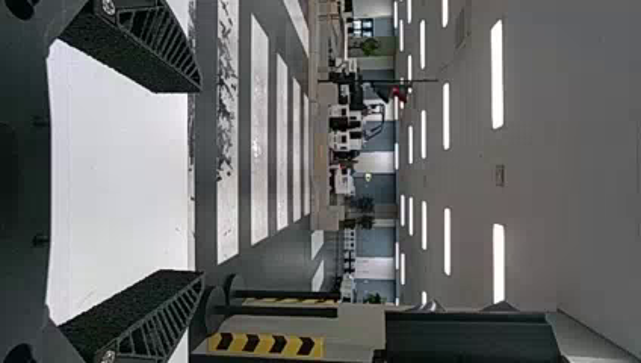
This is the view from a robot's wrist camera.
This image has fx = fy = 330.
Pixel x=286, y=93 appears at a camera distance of 4.57 m.
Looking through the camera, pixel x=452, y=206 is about 5.89 m away.
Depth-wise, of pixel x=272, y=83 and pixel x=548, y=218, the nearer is pixel x=548, y=218.
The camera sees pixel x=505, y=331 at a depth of 1.42 m.
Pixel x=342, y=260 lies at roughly 13.80 m from the camera.
